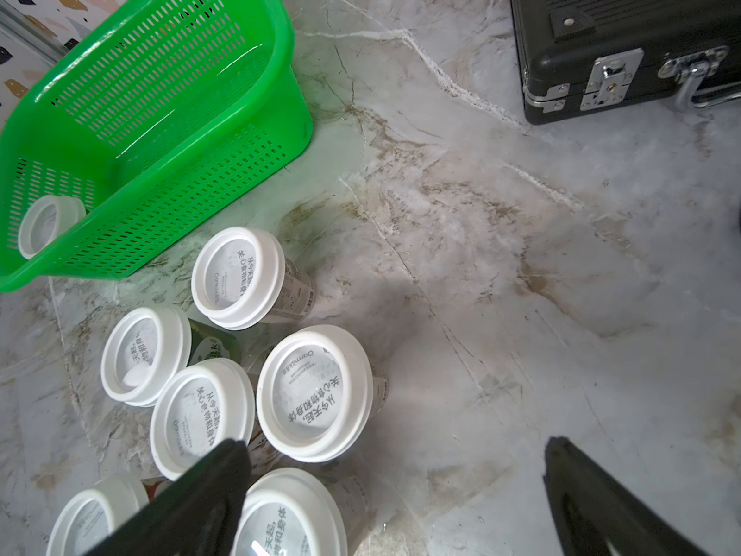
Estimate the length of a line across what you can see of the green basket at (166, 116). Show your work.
Actual size ≈ 24.9 cm
Opposite edges: (68, 54), (192, 229)
Size in the image = sqrt((192 - 68)^2 + (229 - 54)^2) = 214 px
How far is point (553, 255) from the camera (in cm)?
23.0
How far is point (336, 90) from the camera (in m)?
0.35
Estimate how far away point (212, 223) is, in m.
0.35
